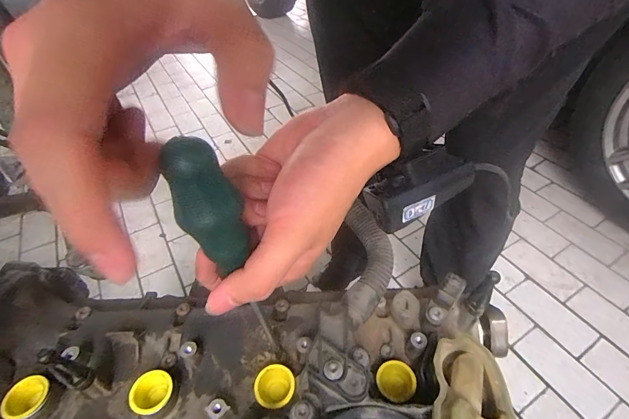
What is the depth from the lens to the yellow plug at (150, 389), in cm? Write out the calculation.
Opposite edges: (151, 370), (151, 414)
Actual span across the line of sight ≈ 3.3 cm
Apparent span = 414 - 370 = 44 px
Focal length ≈ 340 px
Distance from the camera = focal length × actual span / apparent span = 340 × 3.3 / 44 = 25.5 cm
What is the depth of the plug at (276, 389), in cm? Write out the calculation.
Opposite edges: (274, 363), (274, 409)
Actual span across the line of sight ≈ 3.4 cm
Apparent span = 409 - 363 = 46 px
Distance from the camera = focal length × actual span / apparent span = 340 × 3.4 / 46 = 25.1 cm
